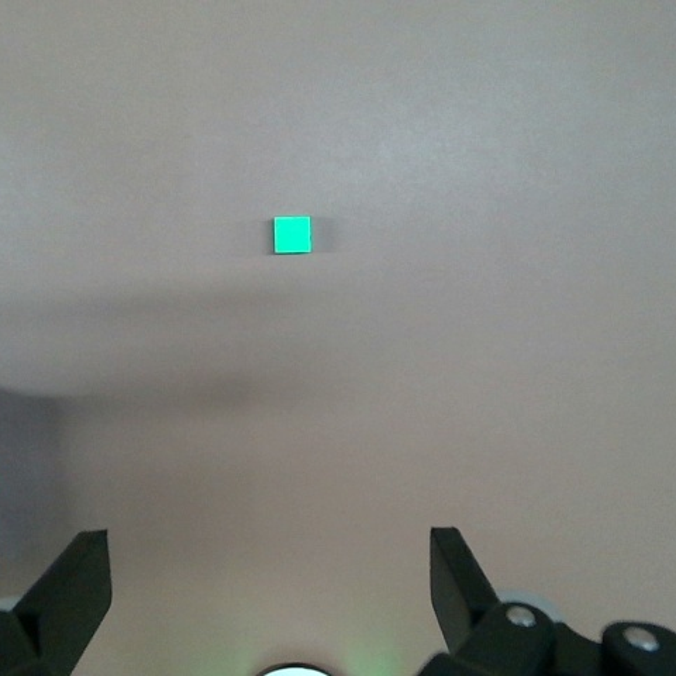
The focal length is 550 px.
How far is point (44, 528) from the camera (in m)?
0.652
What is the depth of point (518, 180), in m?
0.544
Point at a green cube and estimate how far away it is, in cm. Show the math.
Pixel: (290, 234)
Opposite edges: (273, 235), (311, 235)
Size in pixels = 311 − 273 = 38 px
Actual size ≈ 3.8 cm
Distance from the camera = focal length × actual size ÷ size in pixels = 550 × 3.8 ÷ 38 = 55.0 cm
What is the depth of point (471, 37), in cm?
51.4
